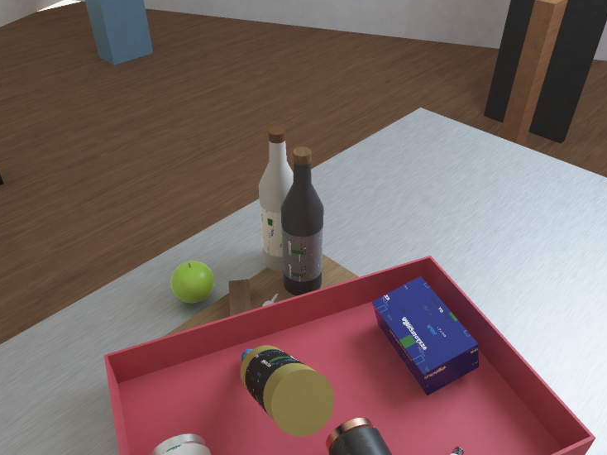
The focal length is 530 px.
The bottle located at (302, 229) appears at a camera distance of 92.1 centimeters.
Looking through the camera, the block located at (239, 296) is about 98.5 centimeters away.
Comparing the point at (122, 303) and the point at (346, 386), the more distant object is the point at (122, 303).
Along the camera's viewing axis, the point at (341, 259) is 110.9 centimeters out.
